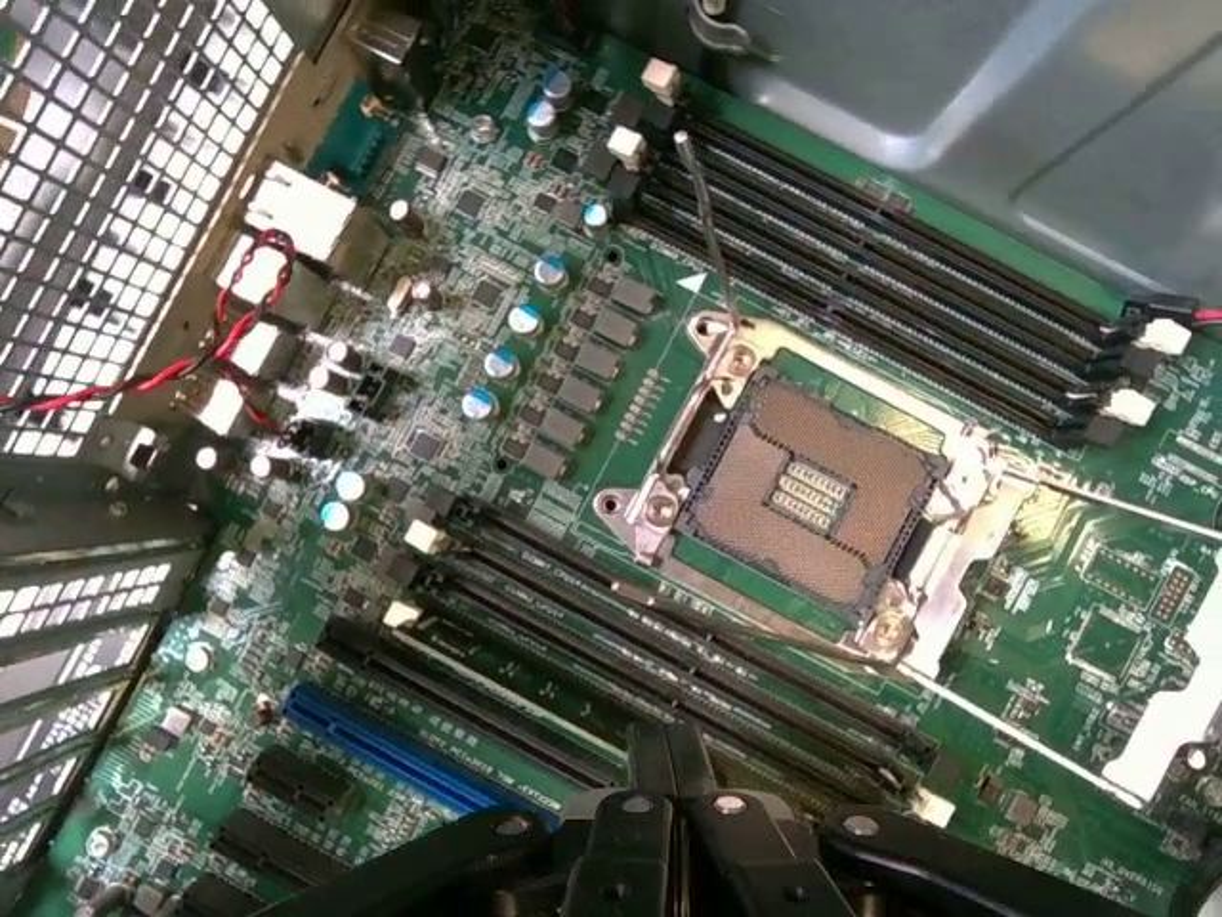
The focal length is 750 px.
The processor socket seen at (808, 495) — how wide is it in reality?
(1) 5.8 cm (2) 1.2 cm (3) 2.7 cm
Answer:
1
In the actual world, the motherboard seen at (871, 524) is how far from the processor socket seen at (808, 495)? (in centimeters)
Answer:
1.9 cm.
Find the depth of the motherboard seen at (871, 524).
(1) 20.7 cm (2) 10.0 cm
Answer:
1
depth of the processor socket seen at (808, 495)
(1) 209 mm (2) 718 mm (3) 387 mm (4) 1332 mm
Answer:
1
